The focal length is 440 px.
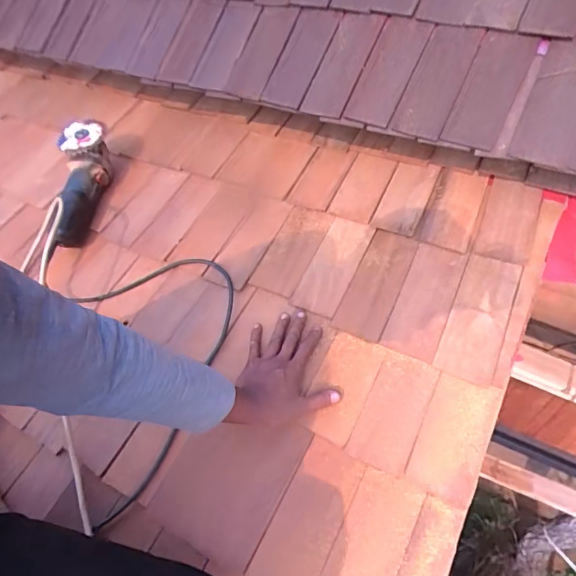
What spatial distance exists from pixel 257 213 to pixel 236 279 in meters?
0.144

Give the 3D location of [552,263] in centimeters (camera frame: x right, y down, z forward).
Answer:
(43.4, -4.0, 72.4)

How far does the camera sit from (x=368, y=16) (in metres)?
0.704

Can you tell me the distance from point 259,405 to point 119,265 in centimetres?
36.5

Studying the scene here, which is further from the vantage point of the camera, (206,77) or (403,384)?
(206,77)

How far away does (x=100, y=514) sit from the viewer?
23.20 inches

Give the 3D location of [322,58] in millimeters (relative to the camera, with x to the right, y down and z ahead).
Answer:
(59, -388, 745)

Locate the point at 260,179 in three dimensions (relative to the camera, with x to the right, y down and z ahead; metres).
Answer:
(-0.053, -0.207, 0.844)

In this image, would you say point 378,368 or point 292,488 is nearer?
point 292,488

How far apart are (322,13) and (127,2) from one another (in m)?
0.393

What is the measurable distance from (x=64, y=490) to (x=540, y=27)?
3.187 feet

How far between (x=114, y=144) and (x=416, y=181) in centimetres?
60.0

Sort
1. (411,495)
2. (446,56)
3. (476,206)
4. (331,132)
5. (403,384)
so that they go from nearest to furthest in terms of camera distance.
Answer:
(411,495) < (403,384) < (446,56) < (476,206) < (331,132)

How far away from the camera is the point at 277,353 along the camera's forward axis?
65.6 centimetres

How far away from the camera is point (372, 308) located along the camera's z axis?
0.690 m

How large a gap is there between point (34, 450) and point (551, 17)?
100.5cm

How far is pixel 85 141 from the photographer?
80.4cm

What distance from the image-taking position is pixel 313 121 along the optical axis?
86.8 cm

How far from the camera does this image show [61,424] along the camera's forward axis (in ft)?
2.120

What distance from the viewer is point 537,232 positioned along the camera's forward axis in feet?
2.364

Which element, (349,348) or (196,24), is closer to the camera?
(349,348)

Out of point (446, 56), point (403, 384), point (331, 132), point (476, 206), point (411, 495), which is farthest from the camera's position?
point (331, 132)

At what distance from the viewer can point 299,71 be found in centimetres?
73.5
